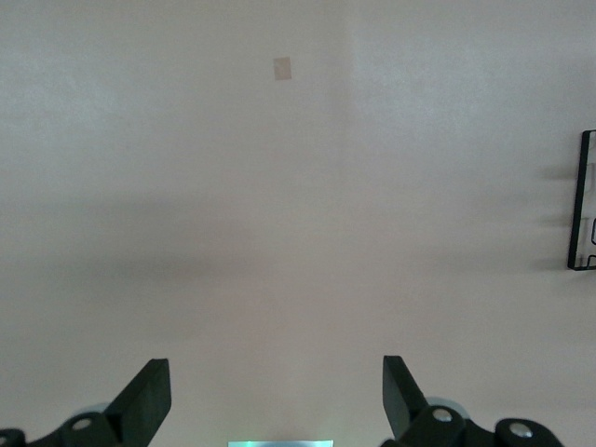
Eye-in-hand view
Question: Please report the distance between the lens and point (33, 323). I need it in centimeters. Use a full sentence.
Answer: Measured from the camera, point (33, 323) is 58.4 cm away.

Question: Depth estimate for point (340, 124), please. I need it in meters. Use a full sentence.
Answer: Seen from the camera, point (340, 124) lies at a depth of 0.530 m.

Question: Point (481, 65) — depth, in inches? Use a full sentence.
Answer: From where the picture was taken, point (481, 65) is about 20.4 in away.

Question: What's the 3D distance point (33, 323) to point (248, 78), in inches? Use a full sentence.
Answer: The distance from point (33, 323) to point (248, 78) is 20.5 in.

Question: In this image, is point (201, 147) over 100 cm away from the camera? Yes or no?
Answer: No

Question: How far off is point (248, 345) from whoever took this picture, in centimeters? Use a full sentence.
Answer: The estimated depth of point (248, 345) from the camera is 61.0 cm.

